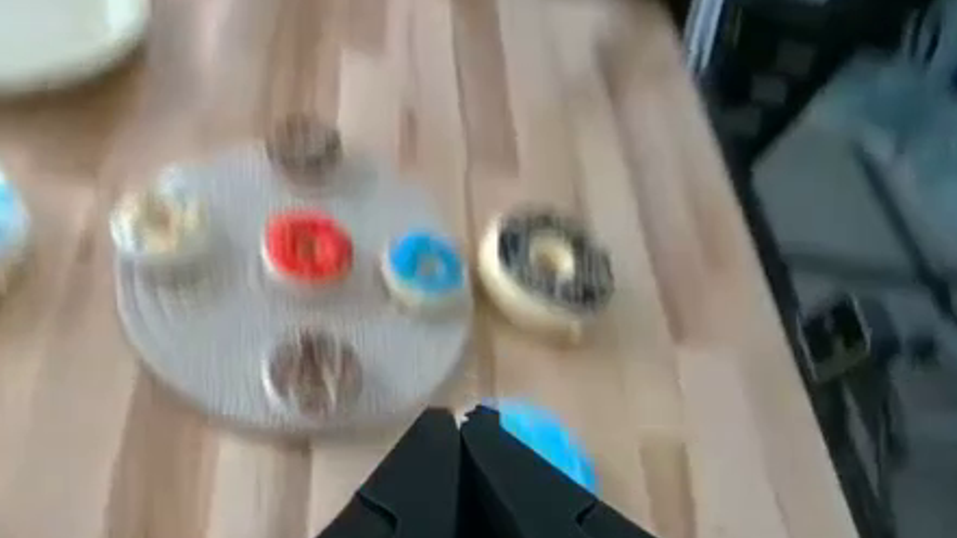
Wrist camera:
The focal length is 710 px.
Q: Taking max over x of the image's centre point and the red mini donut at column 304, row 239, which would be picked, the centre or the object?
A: the centre
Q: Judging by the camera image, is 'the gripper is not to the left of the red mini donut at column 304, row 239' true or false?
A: true
